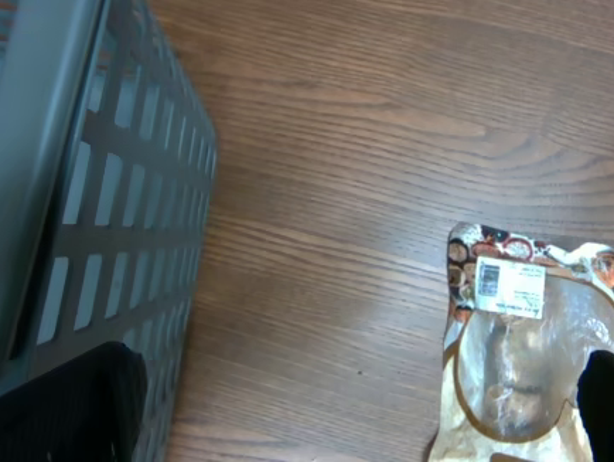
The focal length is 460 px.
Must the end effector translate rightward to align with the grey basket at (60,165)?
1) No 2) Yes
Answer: 1
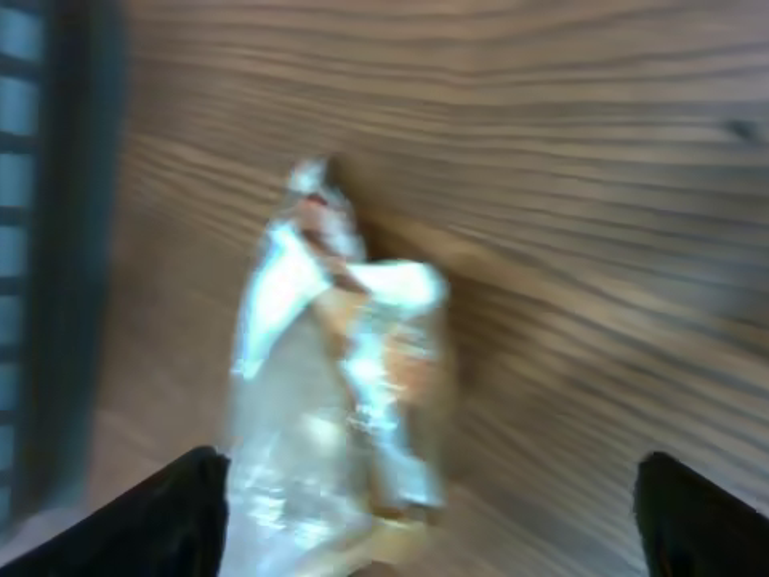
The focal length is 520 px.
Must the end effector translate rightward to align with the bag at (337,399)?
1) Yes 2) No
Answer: 2
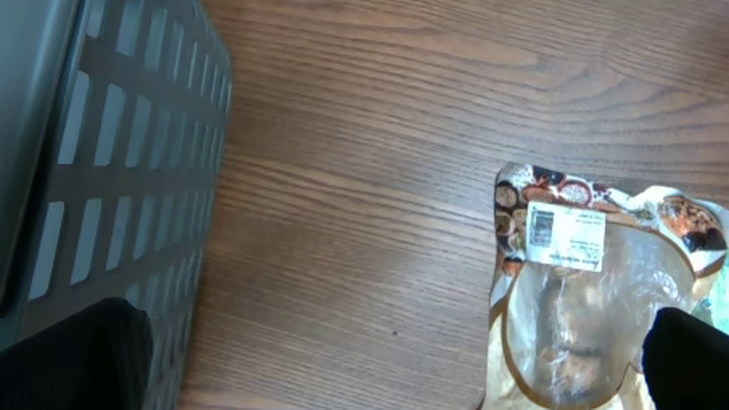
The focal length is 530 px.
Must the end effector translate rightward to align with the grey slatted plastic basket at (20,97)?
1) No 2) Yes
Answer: 1
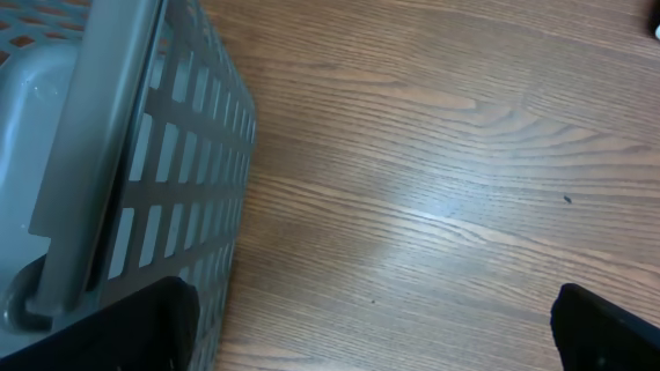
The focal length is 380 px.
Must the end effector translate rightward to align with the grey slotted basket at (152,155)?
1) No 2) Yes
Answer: 1
